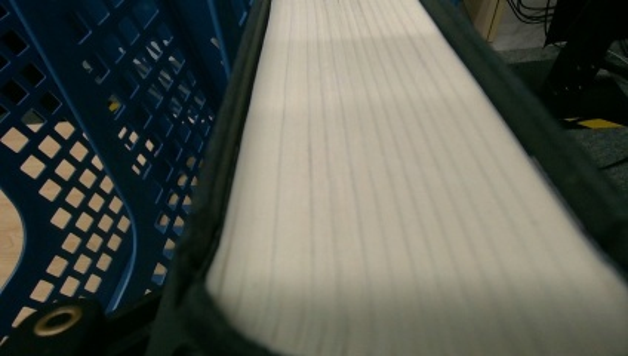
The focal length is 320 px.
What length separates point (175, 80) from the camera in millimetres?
226

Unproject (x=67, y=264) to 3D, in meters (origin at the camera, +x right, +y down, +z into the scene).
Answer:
(-0.180, 0.064, 0.233)

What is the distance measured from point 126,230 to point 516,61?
1456 millimetres

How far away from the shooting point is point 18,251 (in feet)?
1.064

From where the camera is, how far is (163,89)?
21.4 cm

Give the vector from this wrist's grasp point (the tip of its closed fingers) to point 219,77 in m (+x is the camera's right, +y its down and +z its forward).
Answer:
(-0.086, -0.089, 0.153)

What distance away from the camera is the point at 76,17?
0.518 ft

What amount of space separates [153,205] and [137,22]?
0.109 metres

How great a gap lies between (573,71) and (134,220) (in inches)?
51.67

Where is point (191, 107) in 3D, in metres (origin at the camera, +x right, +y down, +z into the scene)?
(-0.094, -0.054, 0.248)

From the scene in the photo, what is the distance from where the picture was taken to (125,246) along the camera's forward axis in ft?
0.938

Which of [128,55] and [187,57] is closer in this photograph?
[128,55]

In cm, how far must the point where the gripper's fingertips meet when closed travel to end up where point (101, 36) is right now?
15.2

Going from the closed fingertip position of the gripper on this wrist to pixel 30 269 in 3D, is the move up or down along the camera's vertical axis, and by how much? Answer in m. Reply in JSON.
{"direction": "down", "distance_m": 0.053}

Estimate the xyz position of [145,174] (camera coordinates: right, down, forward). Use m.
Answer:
(-0.103, -0.002, 0.197)

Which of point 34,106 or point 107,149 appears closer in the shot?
point 107,149

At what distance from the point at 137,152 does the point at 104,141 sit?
0.079 ft

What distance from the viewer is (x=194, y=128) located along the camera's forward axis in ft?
0.817

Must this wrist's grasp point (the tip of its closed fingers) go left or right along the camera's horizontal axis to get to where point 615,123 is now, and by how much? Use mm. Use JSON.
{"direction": "right", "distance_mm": 926}

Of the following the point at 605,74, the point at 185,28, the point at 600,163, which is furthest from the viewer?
the point at 605,74

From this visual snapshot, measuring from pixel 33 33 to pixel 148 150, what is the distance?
0.264 feet

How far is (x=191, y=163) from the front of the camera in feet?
0.834

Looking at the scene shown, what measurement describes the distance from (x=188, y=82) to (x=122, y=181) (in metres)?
0.099

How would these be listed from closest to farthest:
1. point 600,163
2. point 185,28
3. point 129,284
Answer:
point 129,284 < point 185,28 < point 600,163

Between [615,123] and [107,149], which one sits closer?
[107,149]

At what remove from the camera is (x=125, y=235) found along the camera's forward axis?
0.943 feet

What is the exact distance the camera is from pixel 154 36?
20.5 centimetres
